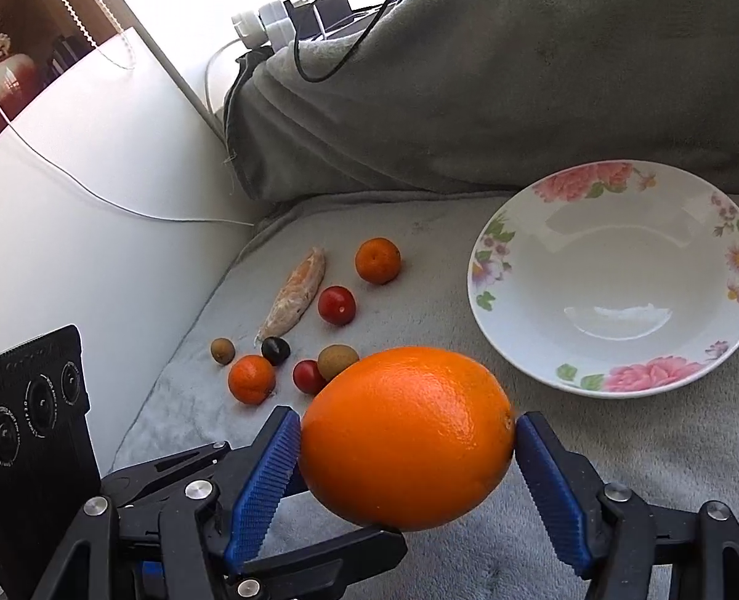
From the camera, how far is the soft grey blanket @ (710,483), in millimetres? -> 98
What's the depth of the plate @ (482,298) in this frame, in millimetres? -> 207
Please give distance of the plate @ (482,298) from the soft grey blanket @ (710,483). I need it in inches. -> 6.2
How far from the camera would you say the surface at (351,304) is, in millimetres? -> 298
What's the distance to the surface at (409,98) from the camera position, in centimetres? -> 26.6
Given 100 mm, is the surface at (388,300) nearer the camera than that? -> No.
